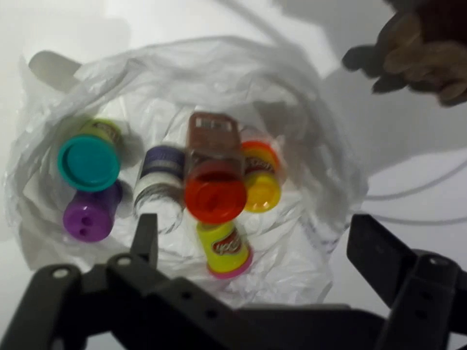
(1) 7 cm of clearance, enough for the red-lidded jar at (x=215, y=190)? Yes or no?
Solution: yes
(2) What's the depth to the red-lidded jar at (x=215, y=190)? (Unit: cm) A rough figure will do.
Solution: 24
